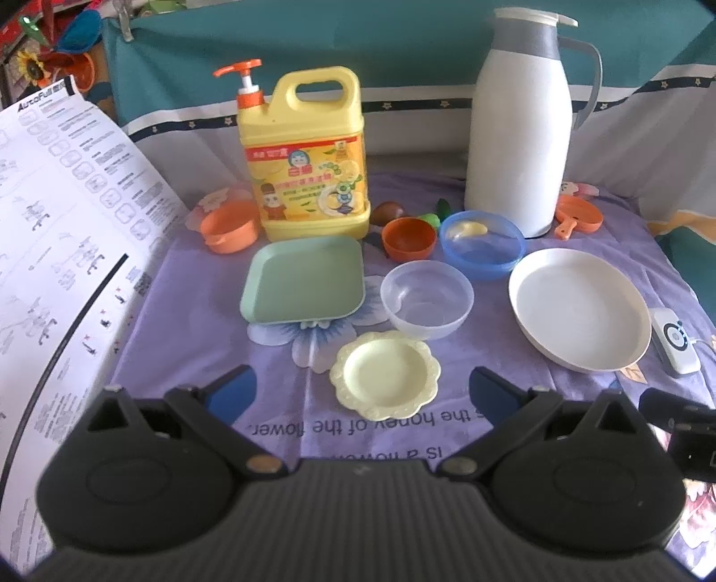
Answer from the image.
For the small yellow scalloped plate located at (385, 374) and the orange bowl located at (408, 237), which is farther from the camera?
orange bowl
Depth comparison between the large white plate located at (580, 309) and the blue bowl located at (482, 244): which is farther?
blue bowl
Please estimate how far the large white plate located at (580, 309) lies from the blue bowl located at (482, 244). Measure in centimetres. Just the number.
15.8
